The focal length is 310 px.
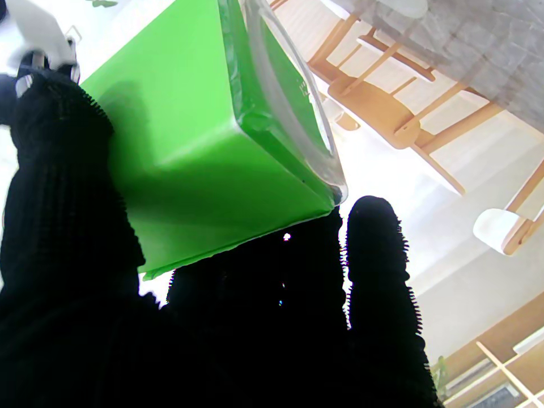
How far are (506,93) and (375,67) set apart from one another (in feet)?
0.64

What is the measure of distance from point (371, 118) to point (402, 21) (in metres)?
0.13

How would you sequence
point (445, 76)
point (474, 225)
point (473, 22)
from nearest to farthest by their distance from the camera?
point (473, 22), point (474, 225), point (445, 76)

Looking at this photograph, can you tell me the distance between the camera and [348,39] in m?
0.56

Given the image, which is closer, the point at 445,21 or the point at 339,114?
the point at 445,21

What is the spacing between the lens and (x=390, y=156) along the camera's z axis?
0.46 m

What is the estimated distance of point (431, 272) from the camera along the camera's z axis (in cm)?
39.4

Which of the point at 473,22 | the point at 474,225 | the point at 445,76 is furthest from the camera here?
the point at 445,76

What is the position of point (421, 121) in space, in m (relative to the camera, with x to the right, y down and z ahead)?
(0.211, -0.117, 0.462)

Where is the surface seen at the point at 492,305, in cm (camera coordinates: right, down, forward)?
(24.4, 11.4, 36.5)

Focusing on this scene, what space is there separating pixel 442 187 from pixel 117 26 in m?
0.85

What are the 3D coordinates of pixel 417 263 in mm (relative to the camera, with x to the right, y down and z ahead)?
(180, 74, 402)

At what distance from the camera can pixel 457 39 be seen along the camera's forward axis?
0.37 meters

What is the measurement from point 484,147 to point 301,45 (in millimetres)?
354

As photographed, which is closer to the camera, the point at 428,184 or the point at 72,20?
the point at 428,184

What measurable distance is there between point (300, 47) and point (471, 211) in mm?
403

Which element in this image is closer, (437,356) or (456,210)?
(437,356)

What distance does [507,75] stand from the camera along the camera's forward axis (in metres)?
0.35

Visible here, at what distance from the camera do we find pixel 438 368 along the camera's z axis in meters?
0.36

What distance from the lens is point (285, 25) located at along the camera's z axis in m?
0.61

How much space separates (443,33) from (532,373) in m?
0.38

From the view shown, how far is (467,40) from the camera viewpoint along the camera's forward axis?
1.169ft

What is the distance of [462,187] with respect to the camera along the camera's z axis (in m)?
0.41
